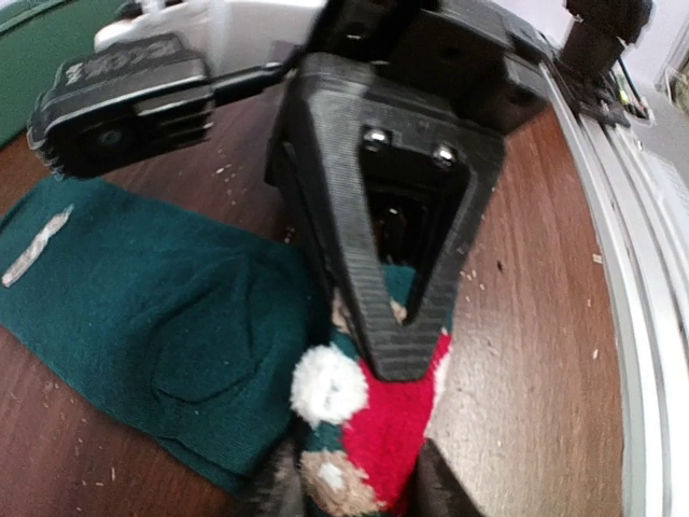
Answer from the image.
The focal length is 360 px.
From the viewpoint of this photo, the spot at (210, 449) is 9.2 cm away.
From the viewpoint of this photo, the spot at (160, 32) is 7.4 cm away.
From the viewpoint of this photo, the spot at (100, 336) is 10.7 cm away.
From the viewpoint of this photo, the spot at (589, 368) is 12.4 cm away.
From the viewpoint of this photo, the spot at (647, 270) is 16.0 cm away.
